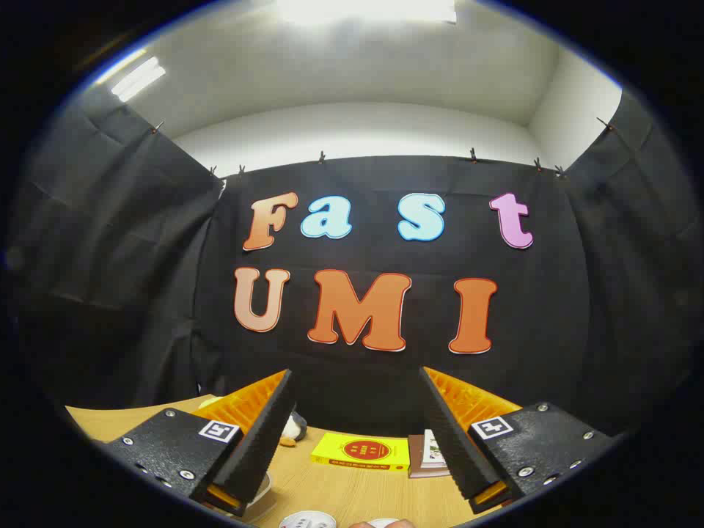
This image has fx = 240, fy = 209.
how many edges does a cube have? A cube has 12 edges.
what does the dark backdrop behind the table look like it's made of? It looks like black fabric, hung up with clips and showing some creases.
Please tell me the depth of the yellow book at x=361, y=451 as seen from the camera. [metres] 0.460 m
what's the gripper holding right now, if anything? Nothing, the jaws are open and empty.
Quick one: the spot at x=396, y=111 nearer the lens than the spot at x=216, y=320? No
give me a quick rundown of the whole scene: A fisheye view from between two gripper fingers, looking over a light wood-toned table with a few objects on it, including a bright yellow box-like item with a red design. Behind it hangs a black backdrop with colorful cutout letters spelling "Fast UMI". The upper walls and ceiling are white, with bright lights overhead.
